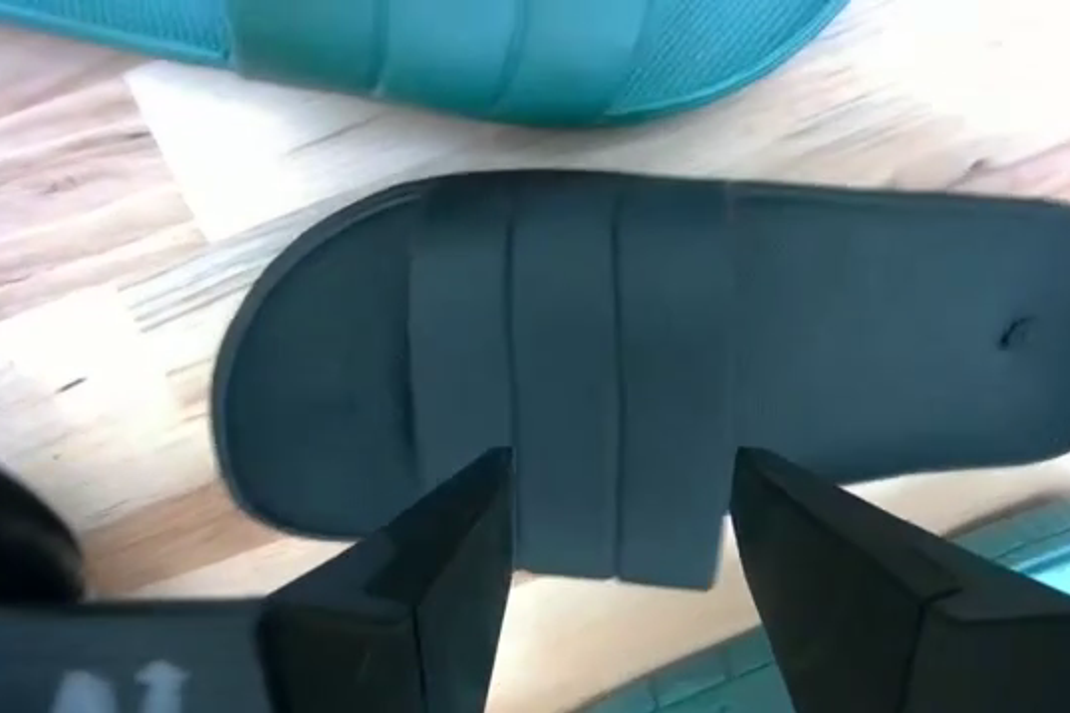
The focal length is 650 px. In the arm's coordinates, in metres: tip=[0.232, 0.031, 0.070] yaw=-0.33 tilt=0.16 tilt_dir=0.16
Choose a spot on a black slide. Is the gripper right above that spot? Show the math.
Black slide: at (614, 321)
Spot straight below the gripper: (600, 424)
Error right in the image ≈ 0.003 m
Error up in the image ≈ 0.021 m
Image right, in the arm's axes = (cos(yaw), sin(yaw)) = (cos(-0.33), sin(-0.33)) = (0.946, -0.324)
Image up, in the arm's axes = (-sin(yaw), cos(yaw)) = (0.324, 0.946)
Move = error right × image right + error up × image up = 0.003 × (0.946, -0.324) + 0.021 × (0.324, 0.946) = (0.010, 0.019) m
New position = tip + move = (0.232, 0.031) + (0.010, 0.019) = (0.242, 0.050) m
Length of the move = √(0.010² + 0.019²) = 0.021 m
Lined up (within 0.02 m)? 0.021 ≥ 0.02, so no
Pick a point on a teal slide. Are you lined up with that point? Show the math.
Teal slide: at (560, 62)
Spot straight below the gripper: (600, 424)
Error right in the image ≈ -0.006 m
Error up in the image ≈ 0.071 m
Image right, in the arm's axes = (cos(yaw), sin(yaw)) = (cos(-0.33), sin(-0.33)) = (0.946, -0.324)
Image up, in the arm's axes = (-sin(yaw), cos(yaw)) = (0.324, 0.946)
Move = error right × image right + error up × image up = -0.006 × (0.946, -0.324) + 0.071 × (0.324, 0.946) = (0.017, 0.069) m
New position = tip + move = (0.232, 0.031) + (0.017, 0.069) = (0.249, 0.100) m
Length of the move = √(0.017² + 0.069²) = 0.071 m
Lined up (within 0.02 m)? 0.071 ≥ 0.02, so no
